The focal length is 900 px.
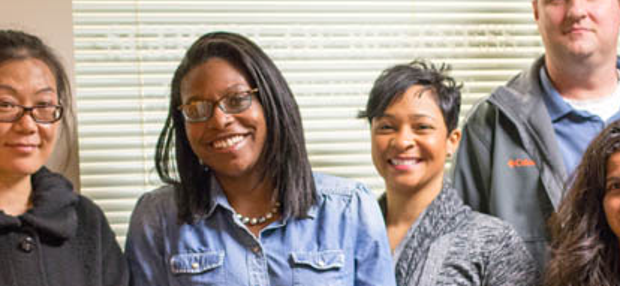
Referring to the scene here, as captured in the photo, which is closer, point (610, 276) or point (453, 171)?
point (610, 276)

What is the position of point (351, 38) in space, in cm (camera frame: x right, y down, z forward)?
(13, -34, 288)

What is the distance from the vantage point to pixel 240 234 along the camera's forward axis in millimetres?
2112

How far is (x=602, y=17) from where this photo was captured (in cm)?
255

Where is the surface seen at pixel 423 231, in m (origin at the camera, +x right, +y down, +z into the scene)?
(0.29, 0.23, 2.27)

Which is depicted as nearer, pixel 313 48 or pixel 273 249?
pixel 273 249

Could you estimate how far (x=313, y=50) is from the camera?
9.39 feet

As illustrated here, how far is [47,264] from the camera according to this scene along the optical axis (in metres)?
2.12

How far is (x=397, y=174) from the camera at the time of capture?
2.28 m

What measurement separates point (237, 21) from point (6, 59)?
0.84 m

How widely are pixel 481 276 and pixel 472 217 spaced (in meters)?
0.16

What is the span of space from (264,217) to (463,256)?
51 centimetres

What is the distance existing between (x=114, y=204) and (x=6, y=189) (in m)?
0.64

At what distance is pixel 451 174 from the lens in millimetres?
2669

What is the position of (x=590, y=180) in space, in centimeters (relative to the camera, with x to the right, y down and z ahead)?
(73, 10, 228)

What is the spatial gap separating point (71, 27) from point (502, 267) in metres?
1.34

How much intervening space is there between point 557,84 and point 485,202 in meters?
0.44

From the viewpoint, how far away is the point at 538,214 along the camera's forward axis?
2.54m

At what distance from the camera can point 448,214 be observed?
228 centimetres

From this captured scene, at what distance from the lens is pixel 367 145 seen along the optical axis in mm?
2904
